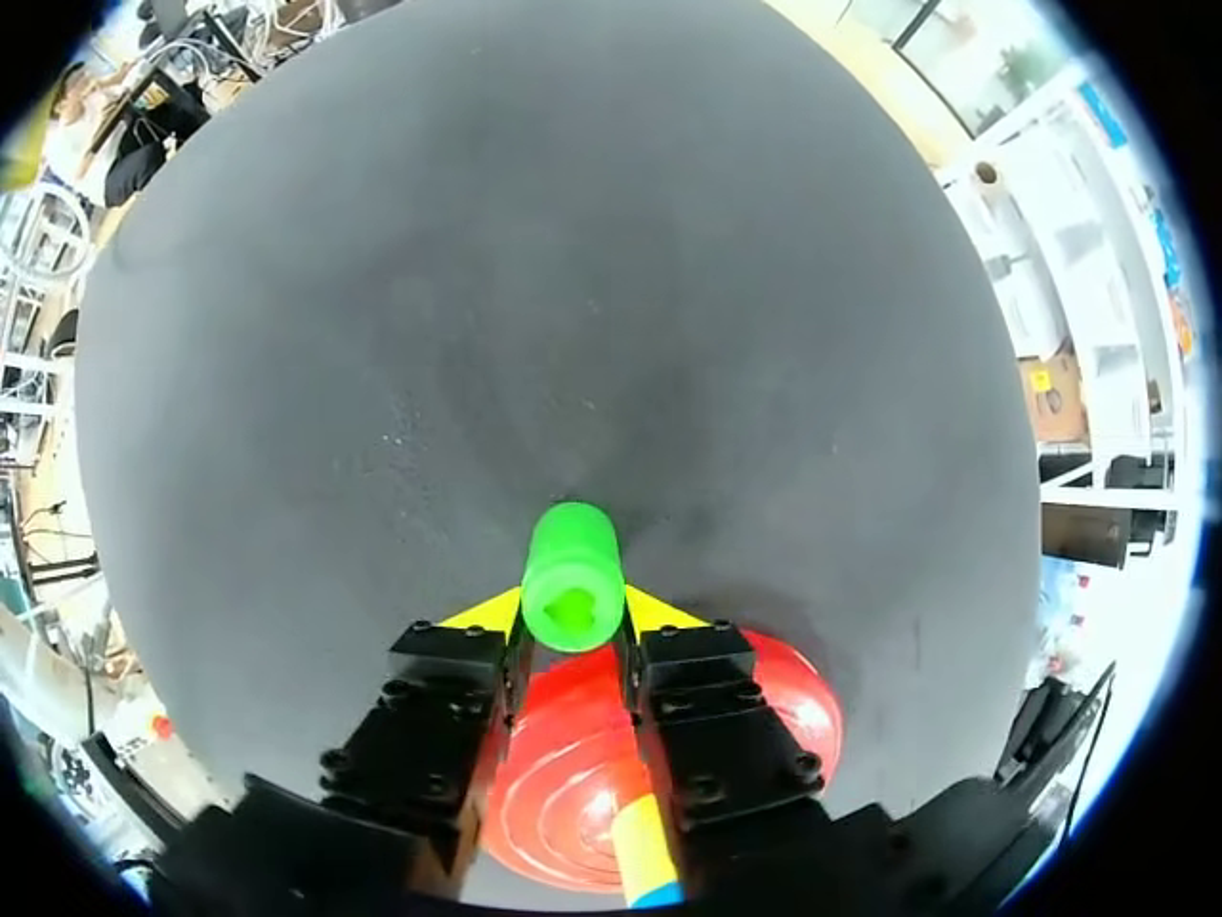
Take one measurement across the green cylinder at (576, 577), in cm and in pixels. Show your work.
Real size ≈ 2.1 cm
Endpoints: (524, 577), (623, 577)
Apparent size = 623 - 524 = 99 px
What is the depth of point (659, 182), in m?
0.137
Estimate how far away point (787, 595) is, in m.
0.134
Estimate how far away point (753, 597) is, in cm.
13.4
